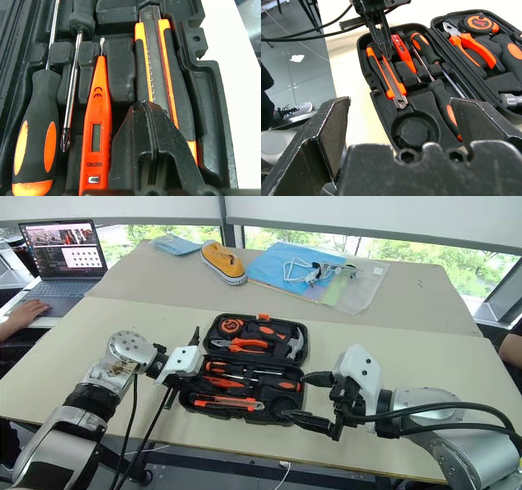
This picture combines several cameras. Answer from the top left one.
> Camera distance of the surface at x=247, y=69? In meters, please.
About 0.124 meters.
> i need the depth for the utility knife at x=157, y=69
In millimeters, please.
About 113 millimeters.
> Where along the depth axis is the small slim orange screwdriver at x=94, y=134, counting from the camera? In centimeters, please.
About 9.5 centimeters.
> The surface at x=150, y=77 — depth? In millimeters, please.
About 111 millimeters.
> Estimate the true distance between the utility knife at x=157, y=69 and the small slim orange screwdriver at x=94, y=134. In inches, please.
About 2.4 inches.
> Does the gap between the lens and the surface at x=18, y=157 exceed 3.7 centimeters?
Yes.
